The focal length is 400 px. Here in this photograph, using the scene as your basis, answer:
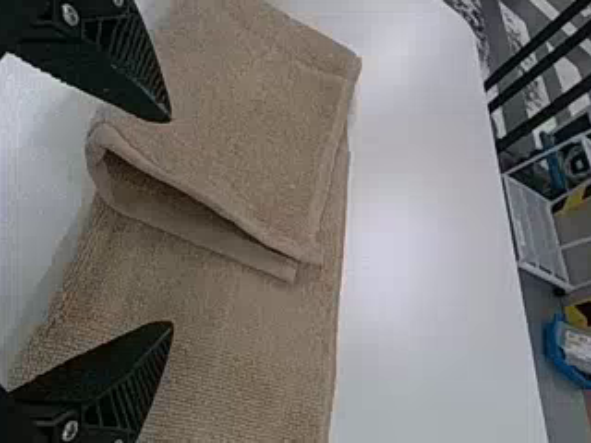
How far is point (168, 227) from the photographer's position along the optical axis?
0.253m

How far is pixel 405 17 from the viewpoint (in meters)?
0.572

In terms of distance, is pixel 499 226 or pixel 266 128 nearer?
pixel 266 128

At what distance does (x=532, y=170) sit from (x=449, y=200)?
2366mm

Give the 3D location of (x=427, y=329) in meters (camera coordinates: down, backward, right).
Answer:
(0.089, -0.323, 0.109)

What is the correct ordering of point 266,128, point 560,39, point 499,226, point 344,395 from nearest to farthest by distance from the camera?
point 344,395 < point 266,128 < point 499,226 < point 560,39

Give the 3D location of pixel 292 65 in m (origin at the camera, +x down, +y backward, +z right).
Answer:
(-0.141, -0.363, -0.002)

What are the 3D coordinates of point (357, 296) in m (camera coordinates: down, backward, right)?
(0.057, -0.305, 0.048)

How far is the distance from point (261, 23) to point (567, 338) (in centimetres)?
190.7

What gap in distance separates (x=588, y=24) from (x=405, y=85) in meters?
2.044

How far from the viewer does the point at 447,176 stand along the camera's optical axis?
17.24 inches

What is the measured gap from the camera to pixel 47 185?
0.787ft

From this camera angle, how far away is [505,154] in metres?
2.311

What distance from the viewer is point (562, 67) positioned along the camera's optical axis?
380.0 centimetres

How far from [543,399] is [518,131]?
1.285 meters

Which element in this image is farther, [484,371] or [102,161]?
[484,371]

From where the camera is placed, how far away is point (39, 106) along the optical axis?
258 millimetres

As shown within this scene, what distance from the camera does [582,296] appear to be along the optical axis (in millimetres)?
1835

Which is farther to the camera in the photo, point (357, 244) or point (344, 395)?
point (357, 244)

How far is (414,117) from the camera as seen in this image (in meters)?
0.460

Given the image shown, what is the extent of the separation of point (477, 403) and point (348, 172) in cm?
22.0

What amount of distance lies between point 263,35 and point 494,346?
349mm

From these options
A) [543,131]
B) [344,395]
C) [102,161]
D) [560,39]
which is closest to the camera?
[102,161]
